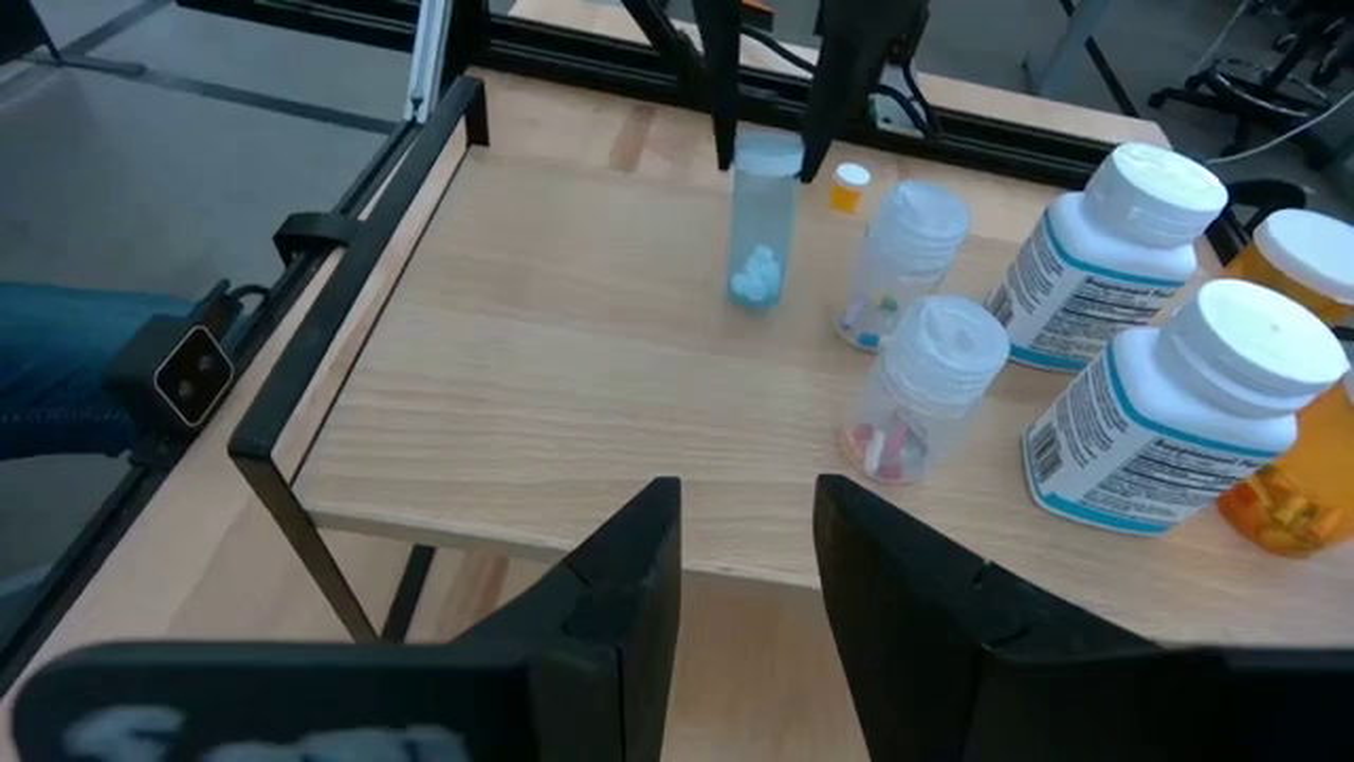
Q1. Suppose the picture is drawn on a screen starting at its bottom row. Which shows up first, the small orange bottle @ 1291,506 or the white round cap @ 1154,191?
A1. the small orange bottle

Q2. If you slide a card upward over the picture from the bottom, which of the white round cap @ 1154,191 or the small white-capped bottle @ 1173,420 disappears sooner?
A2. the small white-capped bottle

